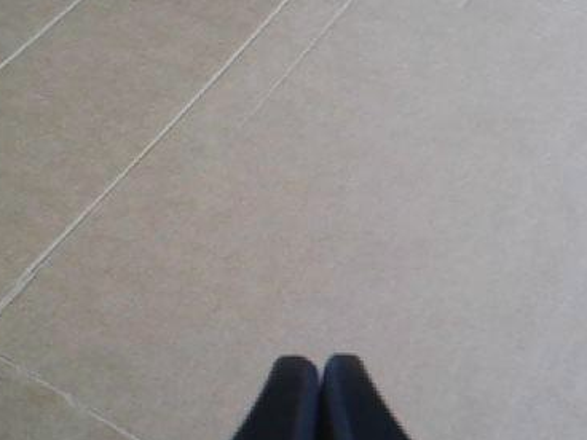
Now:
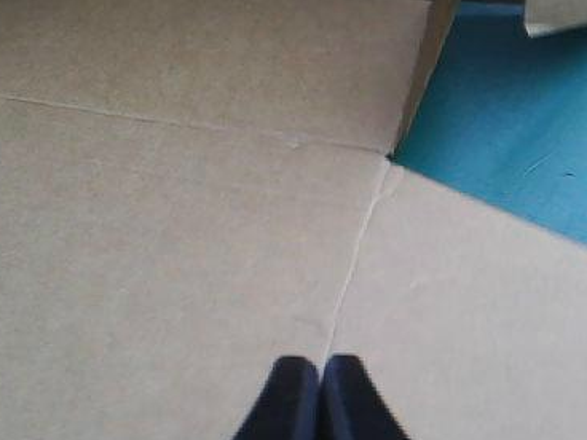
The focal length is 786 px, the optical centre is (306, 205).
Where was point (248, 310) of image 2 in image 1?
[245, 309]
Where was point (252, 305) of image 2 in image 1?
[250, 304]
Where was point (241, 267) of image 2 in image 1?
[239, 266]
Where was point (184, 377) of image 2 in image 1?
[180, 375]
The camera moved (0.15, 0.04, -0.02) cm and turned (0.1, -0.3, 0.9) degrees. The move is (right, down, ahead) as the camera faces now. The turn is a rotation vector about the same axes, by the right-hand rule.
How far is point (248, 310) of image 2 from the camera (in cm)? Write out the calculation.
Match in image 1: (245, 309)
Lens distortion: small
With the camera's turn undone = (245, 309) rotated by (-0.1, 0.3, -0.9) degrees = (251, 311)
Parallax in x = 251 − 248 = 3 px, too small to triangulate
Depth by eye ≈ 30.0 cm
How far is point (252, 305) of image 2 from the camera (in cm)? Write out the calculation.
Match in image 1: (250, 304)
Lens distortion: small
With the camera's turn undone = (250, 304) rotated by (-0.1, 0.3, -0.9) degrees = (256, 306)
Parallax in x = 256 − 252 = 4 px, too small to triangulate
Depth by eye ≈ 30.0 cm
